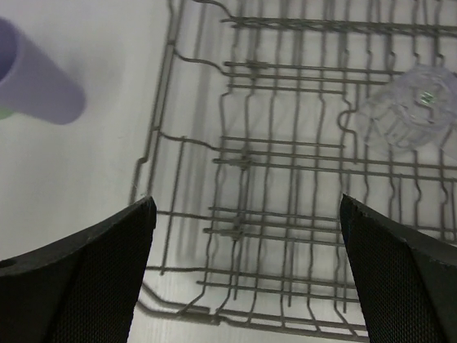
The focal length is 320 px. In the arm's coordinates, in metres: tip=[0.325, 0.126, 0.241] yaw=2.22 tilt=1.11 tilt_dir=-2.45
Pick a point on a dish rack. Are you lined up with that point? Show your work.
Dish rack: pixel (277, 47)
Going straight down, the gripper lands at: (265, 225)
Offset right in the image ≈ 0.022 m
Offset up in the image ≈ 0.227 m
Image right, in the arm's axes = (cos(yaw), sin(yaw)) = (cos(2.22), sin(2.22)) = (-0.605, 0.797)
Image up, in the arm's axes = (-sin(yaw), cos(yaw)) = (-0.797, -0.605)
Move = offset right × image right + offset up × image up = 0.022 × (-0.605, 0.797) + 0.227 × (-0.797, -0.605) = (-0.194, -0.120) m
New position = tip + move = (0.325, 0.126) + (-0.194, -0.120) = (0.131, 0.006) m
Distance to move = √((-0.194)² + (-0.120)²) = 0.228 m
Lined up (within 0.02 m)? 0.228 ≥ 0.02, so no
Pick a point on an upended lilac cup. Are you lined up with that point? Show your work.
Upended lilac cup: pixel (28, 85)
Going straight down, the gripper lands at: (265, 225)
Offset right in the image ≈ -0.237 m
Offset up in the image ≈ 0.140 m
Image right, in the arm's axes = (cos(yaw), sin(yaw)) = (cos(2.22), sin(2.22)) = (-0.605, 0.797)
Image up, in the arm's axes = (-sin(yaw), cos(yaw)) = (-0.797, -0.605)
Move = offset right × image right + offset up × image up = -0.237 × (-0.605, 0.797) + 0.140 × (-0.797, -0.605) = (0.032, -0.274) m
New position = tip + move = (0.325, 0.126) + (0.032, -0.274) = (0.357, -0.148) m
Distance to move = √(0.032² + (-0.274)²) = 0.276 m
Lined up (within 0.02 m)? 0.276 ≥ 0.02, so no
